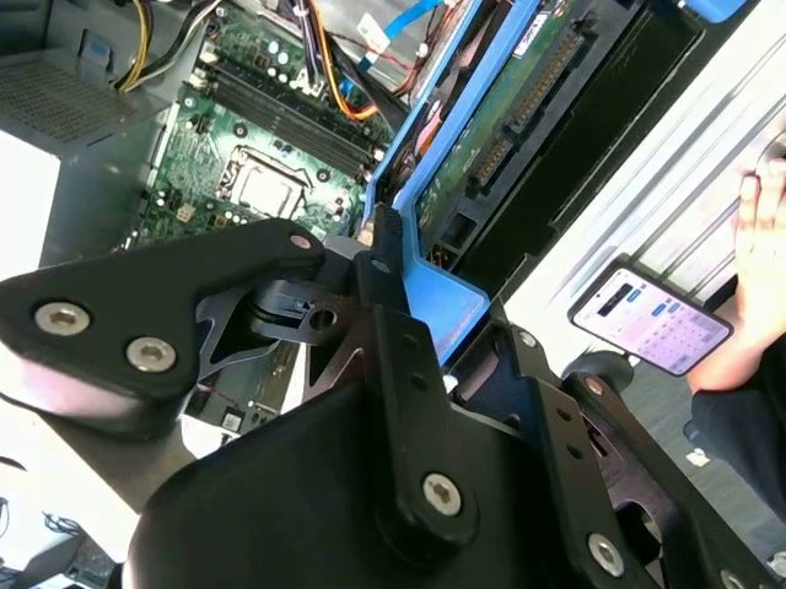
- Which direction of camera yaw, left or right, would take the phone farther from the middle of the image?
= left
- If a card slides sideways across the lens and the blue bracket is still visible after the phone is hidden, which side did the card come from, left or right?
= right
